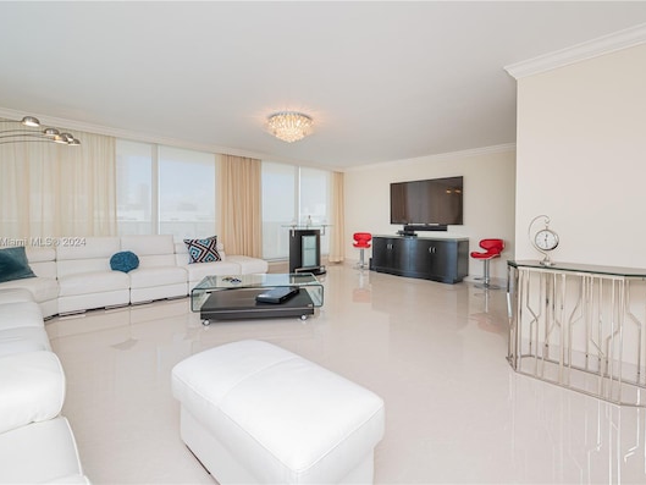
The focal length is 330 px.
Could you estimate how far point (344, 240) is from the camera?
8.25 m

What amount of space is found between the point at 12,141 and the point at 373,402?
17.2 ft

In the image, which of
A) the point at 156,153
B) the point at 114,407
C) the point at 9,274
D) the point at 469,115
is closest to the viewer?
the point at 114,407

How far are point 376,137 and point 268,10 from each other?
3280 millimetres

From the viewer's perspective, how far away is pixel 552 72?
2663 millimetres

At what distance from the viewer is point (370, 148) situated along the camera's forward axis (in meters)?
5.88

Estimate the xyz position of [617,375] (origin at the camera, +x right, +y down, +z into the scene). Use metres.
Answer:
(2.09, 0.95, 2.35)

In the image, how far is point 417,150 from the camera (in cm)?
601

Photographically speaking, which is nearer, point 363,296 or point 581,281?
point 581,281

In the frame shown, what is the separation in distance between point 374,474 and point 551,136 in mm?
2779

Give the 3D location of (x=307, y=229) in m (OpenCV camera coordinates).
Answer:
(-0.35, -0.29, 7.14)

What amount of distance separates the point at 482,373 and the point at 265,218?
5225 mm

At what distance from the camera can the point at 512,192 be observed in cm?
545

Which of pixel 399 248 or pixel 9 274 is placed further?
pixel 399 248

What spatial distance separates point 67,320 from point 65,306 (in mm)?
243

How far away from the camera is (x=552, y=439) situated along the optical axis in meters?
1.66

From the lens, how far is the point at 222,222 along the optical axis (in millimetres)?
5978

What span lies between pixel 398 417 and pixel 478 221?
4938 millimetres

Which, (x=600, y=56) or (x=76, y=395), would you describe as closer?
(x=76, y=395)

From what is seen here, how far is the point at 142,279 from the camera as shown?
13.5ft

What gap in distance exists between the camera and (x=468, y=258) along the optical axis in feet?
19.9

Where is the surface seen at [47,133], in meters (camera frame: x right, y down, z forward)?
(-2.67, -1.05, 3.14)

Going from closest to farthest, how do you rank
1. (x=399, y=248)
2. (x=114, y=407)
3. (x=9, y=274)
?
(x=114, y=407), (x=9, y=274), (x=399, y=248)
